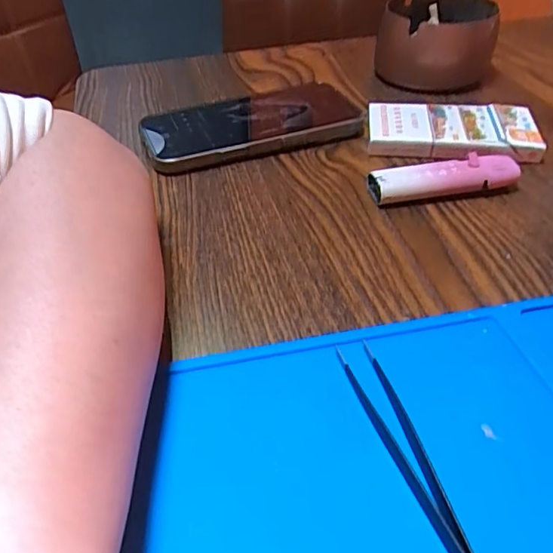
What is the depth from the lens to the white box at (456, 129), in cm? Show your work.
Opposite edges: (367, 129), (543, 137)
Real span across the line of sight ≈ 11.6 cm
Span in the image = √((543 - 367)² + (137 - 129)²) = 176 px
Focal length ≈ 530 px
Distance = focal length · real span / span in the image = 530 · 11.6 / 176 = 34.9 cm
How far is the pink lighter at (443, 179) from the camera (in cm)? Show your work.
Opposite edges: (367, 188), (519, 166)
Real span across the line of sight ≈ 9.0 cm
Span in the image = √((519 - 367)² + (188 - 166)²) = 154 px
Distance = focal length · real span / span in the image = 530 · 9.0 / 154 = 31.0 cm
